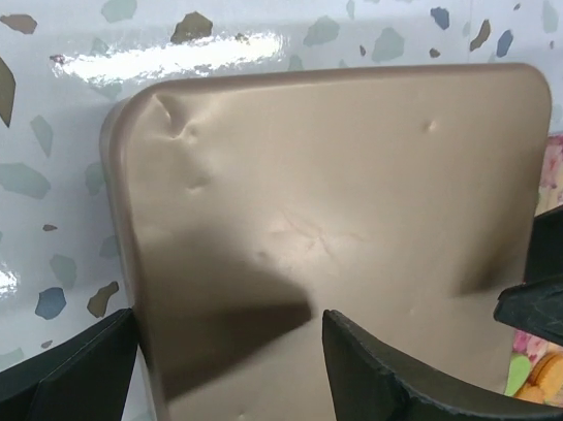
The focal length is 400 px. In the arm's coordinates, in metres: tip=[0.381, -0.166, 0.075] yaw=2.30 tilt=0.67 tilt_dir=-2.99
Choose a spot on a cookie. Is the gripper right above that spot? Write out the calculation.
Cookie: at (549, 376)
Going straight down, the gripper lands at: (229, 317)
Gap right in the image ≈ 0.341 m
Gap up in the image ≈ -0.152 m
Image right, in the arm's axes = (cos(yaw), sin(yaw)) = (cos(2.30), sin(2.30)) = (-0.666, 0.746)
Image up, in the arm's axes = (-sin(yaw), cos(yaw)) = (-0.746, -0.666)
Move = gap right × image right + gap up × image up = 0.341 × (-0.666, 0.746) + (-0.152) × (-0.746, -0.666) = (-0.114, 0.356) m
Target = tip + move = (0.381, -0.166) + (-0.114, 0.356) = (0.267, 0.190) m
Length of the move = √((-0.114)² + 0.356²) = 0.374 m
Lined up (within 0.02 m)? 0.374 ≥ 0.02, so no
